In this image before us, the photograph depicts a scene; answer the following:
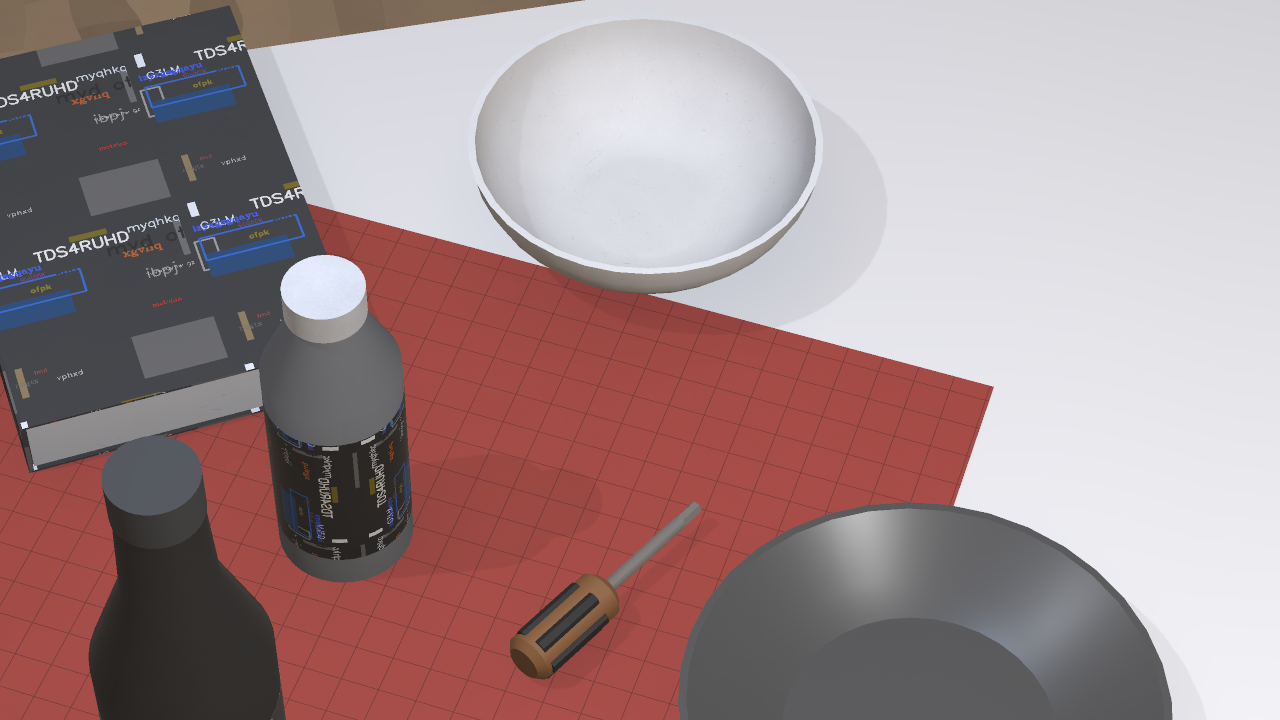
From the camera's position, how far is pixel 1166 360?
4.145ft

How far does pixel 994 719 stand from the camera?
1147mm

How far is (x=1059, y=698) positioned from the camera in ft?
3.779

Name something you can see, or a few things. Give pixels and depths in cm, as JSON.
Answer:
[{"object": "bottle", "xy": [336, 426], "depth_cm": 111.2}, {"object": "screwdriver", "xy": [582, 610], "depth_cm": 115.5}]

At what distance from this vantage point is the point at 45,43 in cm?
223.2

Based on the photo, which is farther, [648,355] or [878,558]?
[648,355]

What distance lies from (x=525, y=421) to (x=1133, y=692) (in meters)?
0.266

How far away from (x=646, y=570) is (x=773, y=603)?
0.184ft

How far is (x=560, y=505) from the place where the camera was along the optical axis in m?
1.211

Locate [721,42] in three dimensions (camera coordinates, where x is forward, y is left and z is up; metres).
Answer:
(1.316, -0.035, 0.135)

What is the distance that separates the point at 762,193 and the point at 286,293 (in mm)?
279

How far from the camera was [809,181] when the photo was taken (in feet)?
4.135

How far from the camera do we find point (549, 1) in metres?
2.268

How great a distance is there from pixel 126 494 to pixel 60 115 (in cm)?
41.3

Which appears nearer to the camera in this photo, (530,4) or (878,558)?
(878,558)

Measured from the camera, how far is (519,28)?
54.26 inches

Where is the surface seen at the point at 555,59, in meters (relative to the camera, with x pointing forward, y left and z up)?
(1.317, 0.036, 0.128)

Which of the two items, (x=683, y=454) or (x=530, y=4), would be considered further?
(x=530, y=4)
